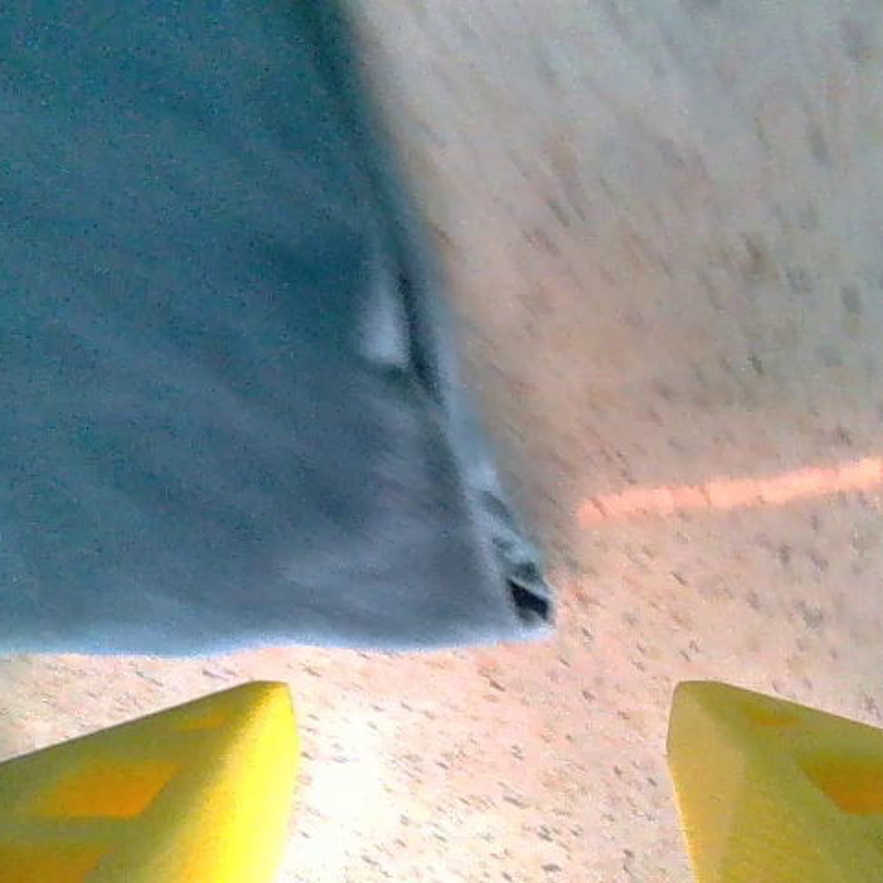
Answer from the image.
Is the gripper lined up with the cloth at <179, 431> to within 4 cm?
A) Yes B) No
B)
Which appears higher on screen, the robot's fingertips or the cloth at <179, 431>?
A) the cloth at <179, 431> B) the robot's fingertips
A)
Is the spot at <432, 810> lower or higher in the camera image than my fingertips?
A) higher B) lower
B)
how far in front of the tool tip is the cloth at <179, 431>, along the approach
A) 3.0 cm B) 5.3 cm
B)
